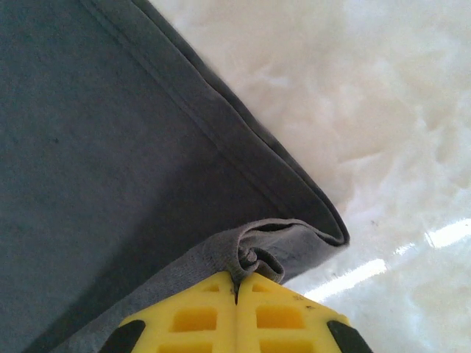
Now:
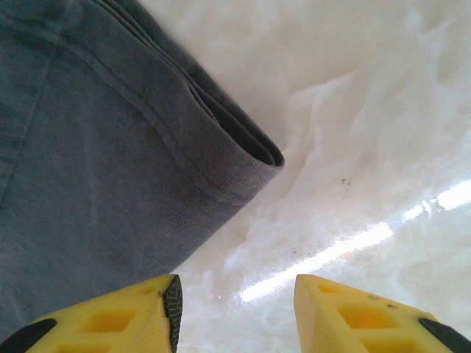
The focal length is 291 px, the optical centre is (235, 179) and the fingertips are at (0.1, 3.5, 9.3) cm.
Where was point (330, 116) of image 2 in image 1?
[365, 179]
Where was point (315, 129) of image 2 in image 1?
[354, 187]
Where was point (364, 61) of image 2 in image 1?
[388, 145]
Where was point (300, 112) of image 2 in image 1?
[345, 175]
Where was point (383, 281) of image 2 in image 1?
[400, 297]
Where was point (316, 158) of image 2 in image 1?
[354, 206]
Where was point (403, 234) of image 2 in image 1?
[415, 262]
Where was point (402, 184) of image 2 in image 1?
[413, 226]
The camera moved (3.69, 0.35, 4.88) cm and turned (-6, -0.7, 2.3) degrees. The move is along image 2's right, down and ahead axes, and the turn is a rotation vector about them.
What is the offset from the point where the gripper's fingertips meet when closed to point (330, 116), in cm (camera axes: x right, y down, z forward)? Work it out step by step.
Match in image 1: (365, 179)
Lens distortion: small
Without the rotation = (365, 179) rotated by (6, 0.7, -2.3) degrees = (369, 143)
Shift in x = 369 - 330 = 39 px
Pixels from centre = 369 - 235 = 134 px
Depth = (focal length · move right - pixels from centre · move ahead) / shift = (291 · 3.69 - 134 · 4.88) / 39 = (1073.79 - 653.92) / 39 = 419.87 / 39 = 10.8 cm
Right of the camera = (x - centre x) · depth / focal length = (330 - 235) · 10.8 / 291 = 3.5 cm
Down from the camera = (y - centre y) · depth / focal length = (116 - 179) · 10.8 / 291 = -2.3 cm
From the fingertips = (right, down, depth) - fingertips = (3.5, -2.3, 10.8) - (0.1, 3.5, 9.3) = (3.4, -5.8, 1.5) cm
Is that point where the fingertips would close? no
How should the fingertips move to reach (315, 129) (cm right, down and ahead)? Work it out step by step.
Match in image 1: (354, 187)
Lens distortion: small
Without the rotation = (354, 187) rotated by (6, 0.7, -2.3) degrees = (358, 152)
Shift in x = 358 - 315 = 43 px
Pixels from centre = 358 - 235 = 123 px
Depth = (focal length · move right - pixels from centre · move ahead) / shift = (291 · 3.69 - 123 · 4.88) / 43 = (1073.79 - 600.24) / 43 = 473.55 / 43 = 11.0 cm
Right of the camera = (x - centre x) · depth / focal length = (315 - 235) · 11.0 / 291 = 3.0 cm
Down from the camera = (y - centre y) · depth / focal length = (129 - 179) · 11.0 / 291 = -1.9 cm
From the fingertips = (right, down, depth) - fingertips = (3.0, -1.9, 11.0) - (0.1, 3.5, 9.3) = (2.9, -5.4, 1.7) cm
Is that point where the fingertips would close? no
